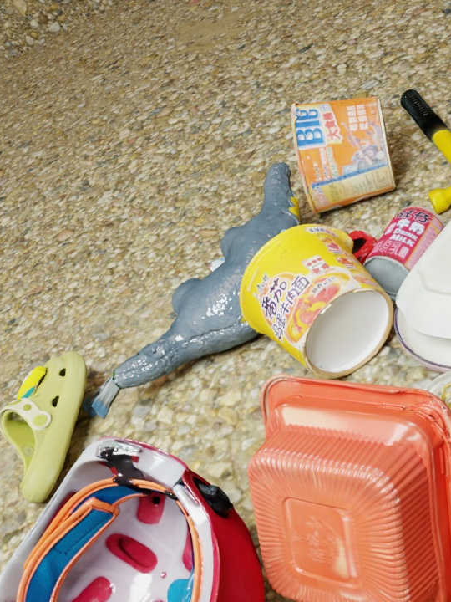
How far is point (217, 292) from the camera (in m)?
0.85
